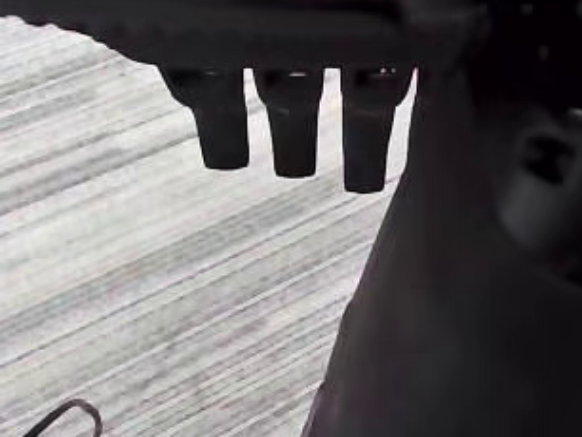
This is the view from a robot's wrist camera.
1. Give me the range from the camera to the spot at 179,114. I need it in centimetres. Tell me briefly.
Roughly 65.5 centimetres.
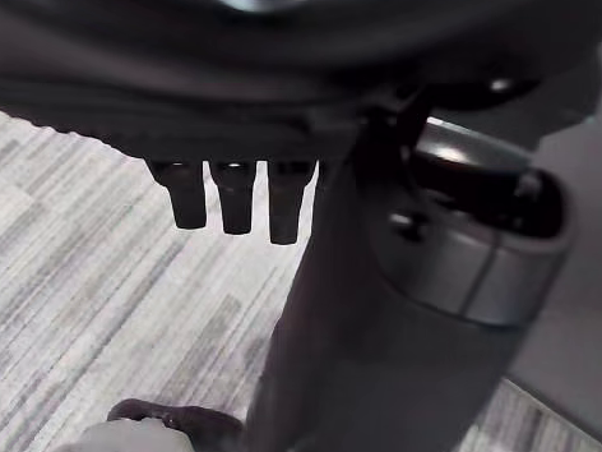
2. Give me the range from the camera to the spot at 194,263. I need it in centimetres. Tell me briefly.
Roughly 60.3 centimetres.
